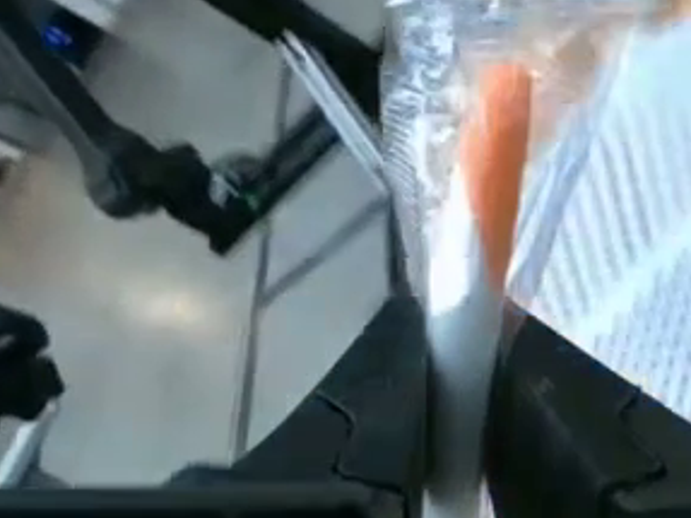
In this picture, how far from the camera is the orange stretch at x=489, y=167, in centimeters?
The orange stretch at x=489, y=167 sits about 8.4cm away.
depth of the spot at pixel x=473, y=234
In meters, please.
Close to 0.085m.
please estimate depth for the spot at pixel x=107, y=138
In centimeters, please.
Close to 77.0cm.
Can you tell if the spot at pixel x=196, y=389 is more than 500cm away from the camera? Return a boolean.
false
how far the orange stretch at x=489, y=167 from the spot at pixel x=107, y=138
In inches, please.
Just about 29.1in.
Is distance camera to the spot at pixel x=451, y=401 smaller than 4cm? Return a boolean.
false
